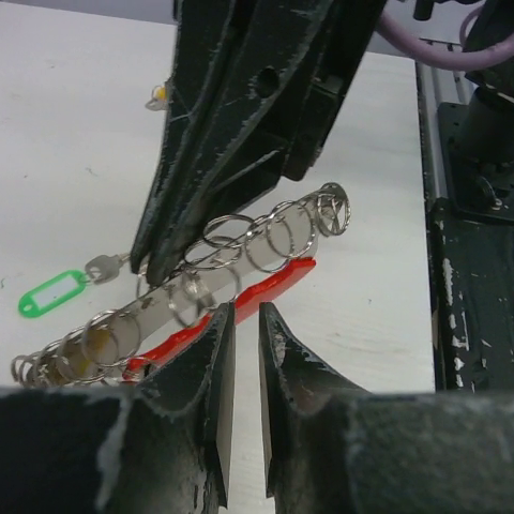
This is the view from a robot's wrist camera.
Please report the left/right offset of the green-tagged key @ [69, 284] from the gripper. A rough figure will do.
=> 13 cm to the left, roughly.
Advance the TCP 20 cm along its approach direction: would it remain short of the green-tagged key @ [69, 284]? (Y/N)
=> N.
